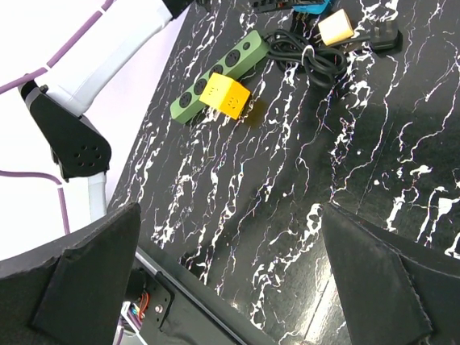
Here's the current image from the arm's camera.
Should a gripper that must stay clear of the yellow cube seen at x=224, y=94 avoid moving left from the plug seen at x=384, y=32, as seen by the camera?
Yes.

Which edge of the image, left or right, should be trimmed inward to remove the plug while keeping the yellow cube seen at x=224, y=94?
Right.

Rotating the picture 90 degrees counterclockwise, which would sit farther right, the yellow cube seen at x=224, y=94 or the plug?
The yellow cube.

